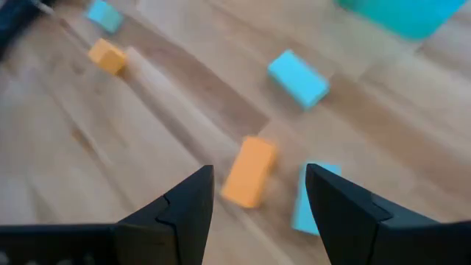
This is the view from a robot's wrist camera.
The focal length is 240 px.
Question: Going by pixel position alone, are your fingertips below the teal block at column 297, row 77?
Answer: Yes.

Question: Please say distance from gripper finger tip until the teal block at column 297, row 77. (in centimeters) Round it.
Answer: Approximately 16 centimeters.

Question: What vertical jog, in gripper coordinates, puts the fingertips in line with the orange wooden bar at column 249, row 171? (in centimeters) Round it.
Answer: Down by 5 centimeters.

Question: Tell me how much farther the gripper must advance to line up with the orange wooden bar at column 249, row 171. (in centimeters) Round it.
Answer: Approximately 10 centimeters.

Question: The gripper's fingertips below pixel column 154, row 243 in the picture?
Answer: No.

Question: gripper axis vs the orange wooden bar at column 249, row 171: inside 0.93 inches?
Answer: No.

